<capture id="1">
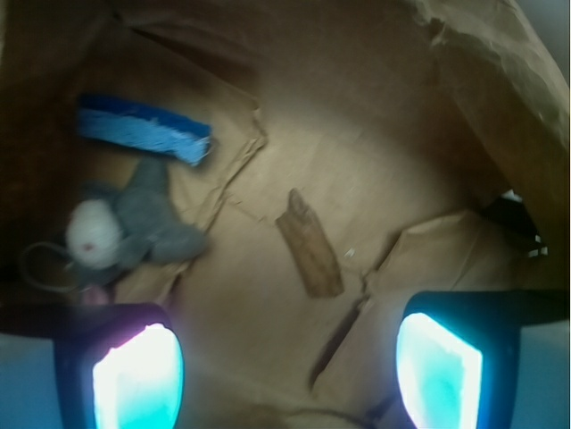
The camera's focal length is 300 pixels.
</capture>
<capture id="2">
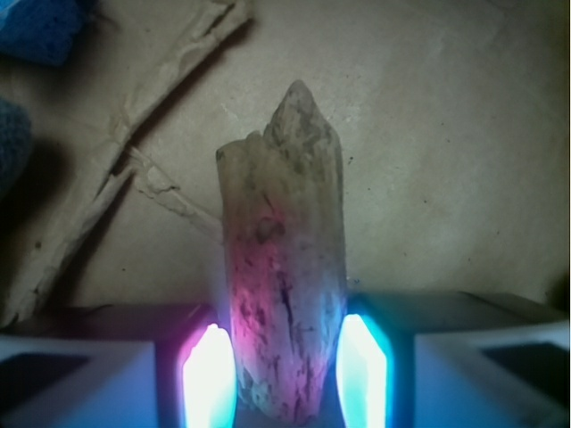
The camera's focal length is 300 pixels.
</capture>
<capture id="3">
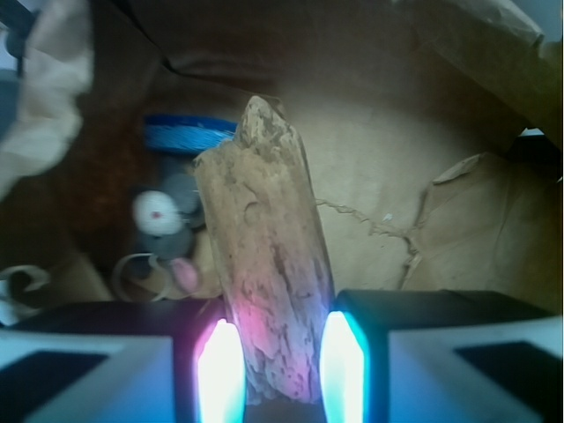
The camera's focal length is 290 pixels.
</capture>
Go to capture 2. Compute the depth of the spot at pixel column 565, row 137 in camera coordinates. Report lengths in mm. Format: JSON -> {"estimate_mm": 74}
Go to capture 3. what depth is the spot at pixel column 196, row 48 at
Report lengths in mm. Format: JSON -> {"estimate_mm": 179}
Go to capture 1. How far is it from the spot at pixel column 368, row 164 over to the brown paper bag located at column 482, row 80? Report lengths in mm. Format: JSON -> {"estimate_mm": 71}
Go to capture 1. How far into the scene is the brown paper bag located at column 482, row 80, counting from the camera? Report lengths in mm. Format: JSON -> {"estimate_mm": 92}
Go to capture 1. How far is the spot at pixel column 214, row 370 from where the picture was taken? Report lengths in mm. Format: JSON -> {"estimate_mm": 166}
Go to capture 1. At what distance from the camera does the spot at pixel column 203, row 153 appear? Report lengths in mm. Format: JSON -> {"estimate_mm": 136}
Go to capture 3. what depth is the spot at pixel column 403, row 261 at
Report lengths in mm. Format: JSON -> {"estimate_mm": 169}
